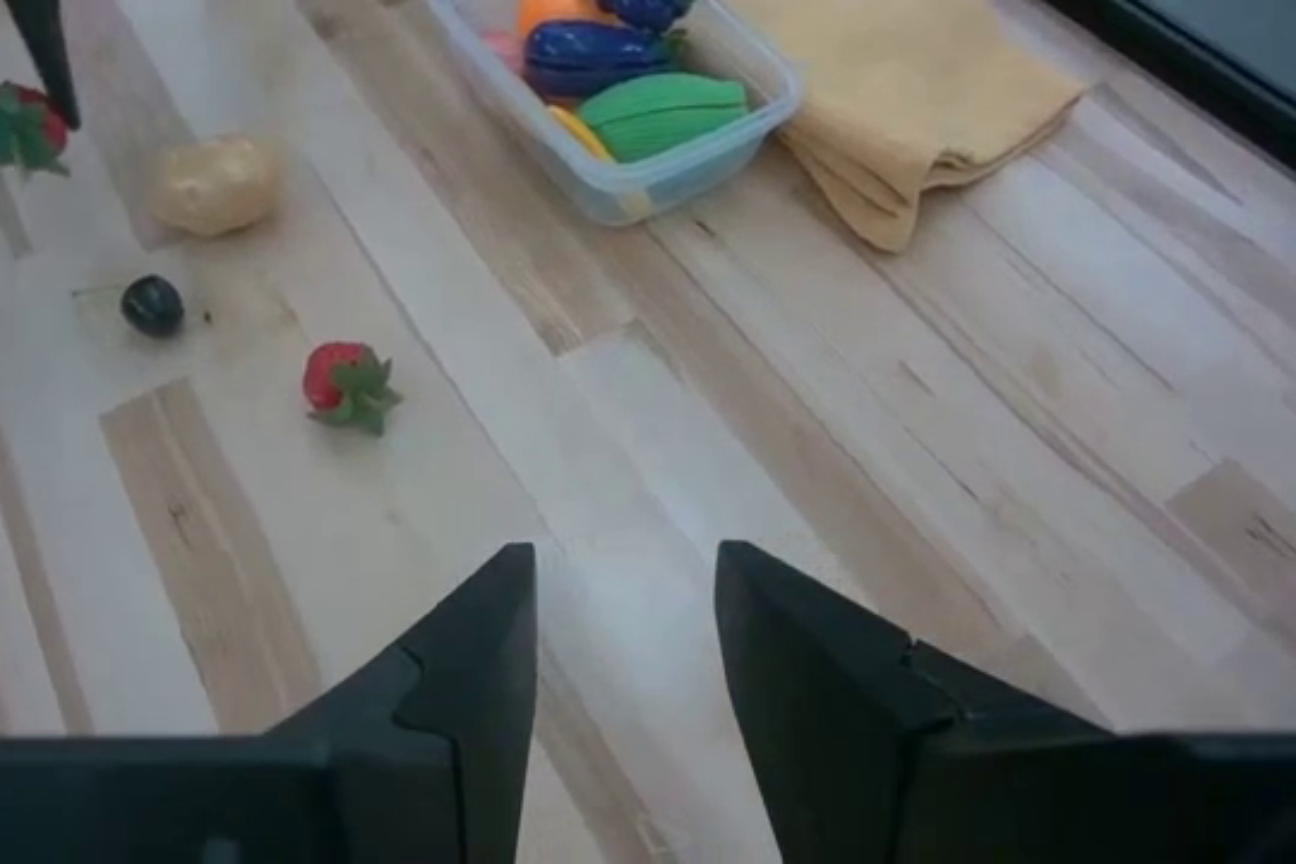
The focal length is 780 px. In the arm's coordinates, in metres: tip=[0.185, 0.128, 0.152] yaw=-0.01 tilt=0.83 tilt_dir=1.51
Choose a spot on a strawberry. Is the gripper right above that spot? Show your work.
Strawberry: at (351, 397)
Where the gripper would land: (556, 725)
Error right in the image ~ -0.081 m
Error up in the image ~ 0.117 m
Image right, in the arm's axes = (cos(yaw), sin(yaw)) = (cos(-0.01), sin(-0.01)) = (1.000, -0.010)
Image up, in the arm's axes = (-sin(yaw), cos(yaw)) = (0.010, 1.000)
Move = error right * image right + error up * image up = -0.081 * (1.000, -0.010) + 0.117 * (0.010, 1.000) = (-0.080, 0.118) m
New position = tip + move = (0.185, 0.128) + (-0.080, 0.118) = (0.105, 0.246) m
Length of the move = sqrt((-0.080)**2 + 0.118**2) = 0.143 m
Lined up (within 0.02 m)? 0.143 >= 0.02, so no
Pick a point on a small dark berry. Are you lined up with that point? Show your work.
Small dark berry: at (150, 301)
Where the gripper would land: (556, 725)
Error right in the image ~ -0.173 m
Error up in the image ~ 0.164 m
Image right, in the arm's axes = (cos(yaw), sin(yaw)) = (cos(-0.01), sin(-0.01)) = (1.000, -0.010)
Image up, in the arm's axes = (-sin(yaw), cos(yaw)) = (0.010, 1.000)
Move = error right * image right + error up * image up = -0.173 * (1.000, -0.010) + 0.164 * (0.010, 1.000) = (-0.171, 0.166) m
New position = tip + move = (0.185, 0.128) + (-0.171, 0.166) = (0.014, 0.294) m
Length of the move = sqrt((-0.171)**2 + 0.166**2) = 0.238 m
Lined up (within 0.02 m)? 0.238 >= 0.02, so no
